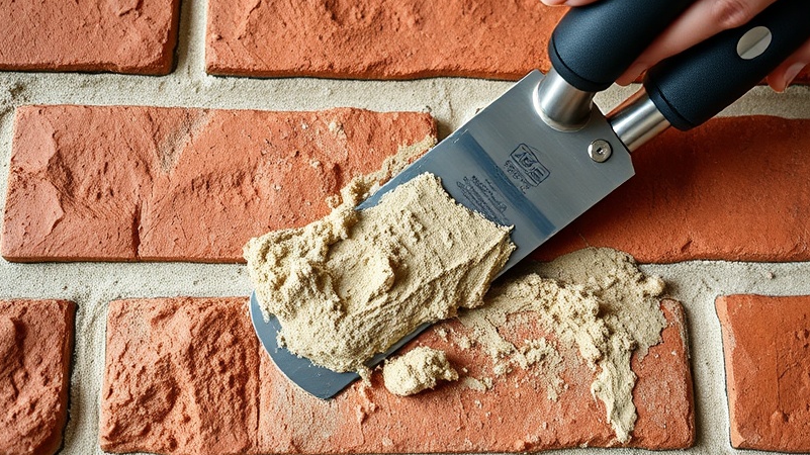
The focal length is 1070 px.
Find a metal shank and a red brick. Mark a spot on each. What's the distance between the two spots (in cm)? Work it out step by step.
Metal shank: at (561, 103), depth ≈ 37.2 cm
Red brick: at (359, 412), depth ≈ 38.5 cm
Difference across the image ≈ 13.0 cm
Depth difference = 38.5 − 37.2 = 1.3 cm
Straight-line distance = √(difference across the image² + depth difference²) = √(13.0² + 1.3²) = 13.1 cm
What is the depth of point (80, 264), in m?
0.389
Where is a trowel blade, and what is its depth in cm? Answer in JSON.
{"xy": [496, 189], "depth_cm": 38.2}
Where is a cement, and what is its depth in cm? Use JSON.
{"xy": [375, 272], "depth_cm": 37.1}
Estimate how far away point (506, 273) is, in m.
0.396
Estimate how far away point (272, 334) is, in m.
0.379
